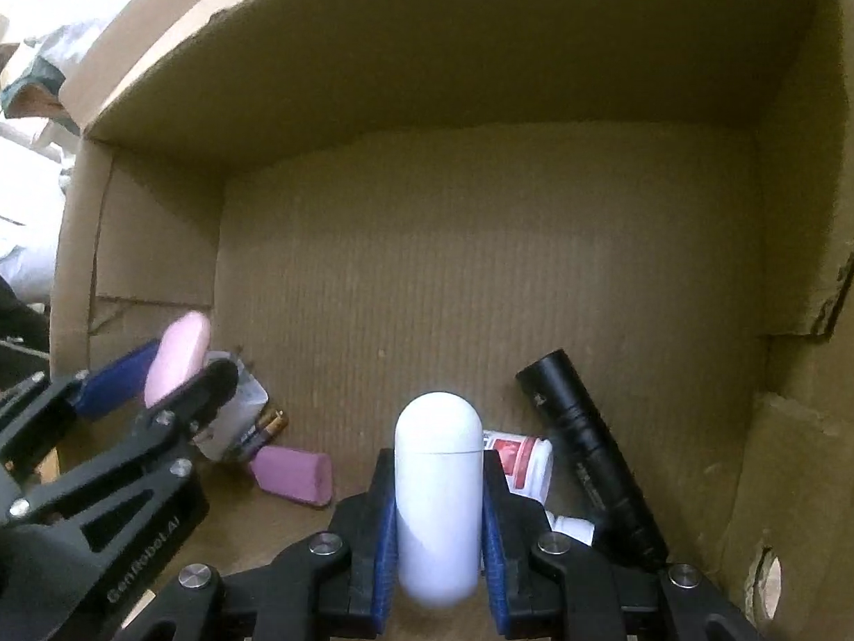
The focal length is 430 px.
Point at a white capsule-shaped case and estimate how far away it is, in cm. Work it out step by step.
Position in the image: (438, 500)
Edges: (395, 499), (481, 499)
Size in pixels = 481 - 395 = 86 px
True size ≈ 2.0 cm
Depth = focal length × true size / size in pixels = 430 × 2.0 / 86 = 10.0 cm
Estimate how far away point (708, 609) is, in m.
0.054
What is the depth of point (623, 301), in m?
0.140
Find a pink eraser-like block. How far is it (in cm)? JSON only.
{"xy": [294, 475], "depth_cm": 18.5}
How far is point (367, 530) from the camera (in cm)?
8.6
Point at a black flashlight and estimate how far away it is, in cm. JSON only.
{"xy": [590, 451], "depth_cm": 13.1}
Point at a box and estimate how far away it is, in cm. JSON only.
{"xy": [486, 263], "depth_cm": 16.1}
